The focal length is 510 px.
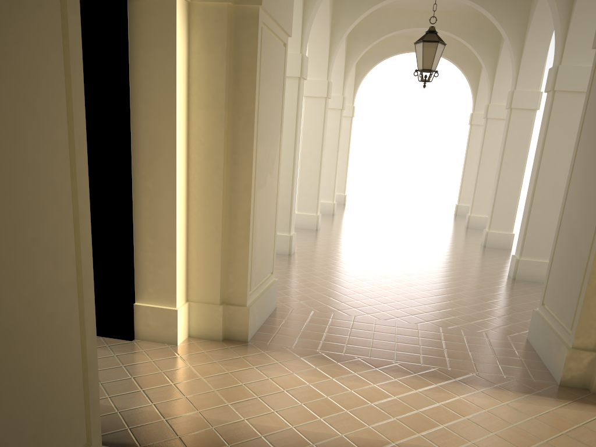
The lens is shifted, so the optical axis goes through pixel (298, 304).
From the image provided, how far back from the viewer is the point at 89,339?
2819mm

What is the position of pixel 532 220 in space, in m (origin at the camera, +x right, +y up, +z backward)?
(4.61, 1.66, -10.00)

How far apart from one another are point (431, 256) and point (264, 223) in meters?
6.76

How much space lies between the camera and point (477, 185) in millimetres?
17157

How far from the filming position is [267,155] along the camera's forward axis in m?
6.10

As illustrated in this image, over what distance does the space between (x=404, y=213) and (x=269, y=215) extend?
14.9 meters

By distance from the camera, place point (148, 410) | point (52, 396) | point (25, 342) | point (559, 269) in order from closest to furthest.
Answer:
point (25, 342)
point (52, 396)
point (148, 410)
point (559, 269)

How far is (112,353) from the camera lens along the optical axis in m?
5.51

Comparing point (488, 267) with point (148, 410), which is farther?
point (488, 267)

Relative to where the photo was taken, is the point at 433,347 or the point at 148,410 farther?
the point at 433,347

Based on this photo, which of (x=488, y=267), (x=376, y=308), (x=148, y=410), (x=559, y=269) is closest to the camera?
(x=148, y=410)

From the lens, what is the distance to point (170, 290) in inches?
225

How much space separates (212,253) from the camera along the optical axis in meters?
5.81

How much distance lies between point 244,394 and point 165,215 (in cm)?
214

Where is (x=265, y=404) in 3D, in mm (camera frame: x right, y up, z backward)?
(-301, -910, -4665)

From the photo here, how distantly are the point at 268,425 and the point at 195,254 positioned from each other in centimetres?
240

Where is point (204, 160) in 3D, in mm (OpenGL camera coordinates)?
(-1013, 1560, -5527)

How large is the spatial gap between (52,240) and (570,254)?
18.0ft

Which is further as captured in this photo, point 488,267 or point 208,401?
point 488,267

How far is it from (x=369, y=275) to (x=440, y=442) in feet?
19.0

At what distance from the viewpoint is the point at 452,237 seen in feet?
50.0

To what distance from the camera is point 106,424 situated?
4162 mm

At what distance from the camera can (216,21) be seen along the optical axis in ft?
16.7
